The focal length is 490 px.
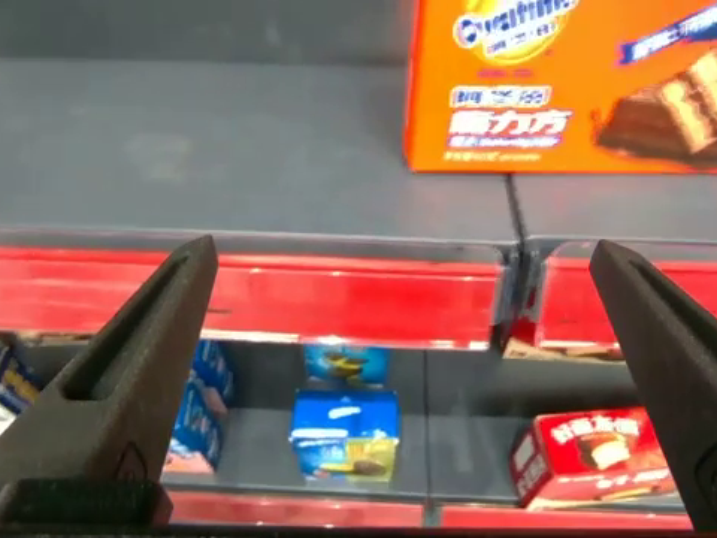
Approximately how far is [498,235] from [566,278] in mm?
33

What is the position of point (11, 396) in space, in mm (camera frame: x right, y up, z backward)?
(-339, -125, -485)

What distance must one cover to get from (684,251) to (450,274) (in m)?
0.098

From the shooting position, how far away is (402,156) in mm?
241

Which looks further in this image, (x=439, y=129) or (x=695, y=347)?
(x=439, y=129)

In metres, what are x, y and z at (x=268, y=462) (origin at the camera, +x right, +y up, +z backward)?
(-0.102, -0.220, -0.557)

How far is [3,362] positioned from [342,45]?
0.443 meters

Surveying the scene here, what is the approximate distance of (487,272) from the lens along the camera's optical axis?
0.202 m

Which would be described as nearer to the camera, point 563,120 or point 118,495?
point 118,495

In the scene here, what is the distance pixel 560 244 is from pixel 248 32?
247 millimetres

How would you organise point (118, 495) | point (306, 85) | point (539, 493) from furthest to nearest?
1. point (539, 493)
2. point (306, 85)
3. point (118, 495)

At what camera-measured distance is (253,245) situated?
0.210 metres

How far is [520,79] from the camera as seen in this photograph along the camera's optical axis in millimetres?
193

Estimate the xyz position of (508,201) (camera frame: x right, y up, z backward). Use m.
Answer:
(0.068, 0.031, -0.220)

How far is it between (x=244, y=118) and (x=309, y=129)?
3.7 cm

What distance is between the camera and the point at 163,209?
0.221m

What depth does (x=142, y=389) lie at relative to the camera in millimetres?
82

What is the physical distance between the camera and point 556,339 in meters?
0.213

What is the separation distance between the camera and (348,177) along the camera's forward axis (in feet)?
0.761

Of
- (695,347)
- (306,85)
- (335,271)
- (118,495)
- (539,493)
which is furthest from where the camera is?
(539,493)

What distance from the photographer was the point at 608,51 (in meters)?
0.183

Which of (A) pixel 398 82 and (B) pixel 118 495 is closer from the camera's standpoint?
(B) pixel 118 495
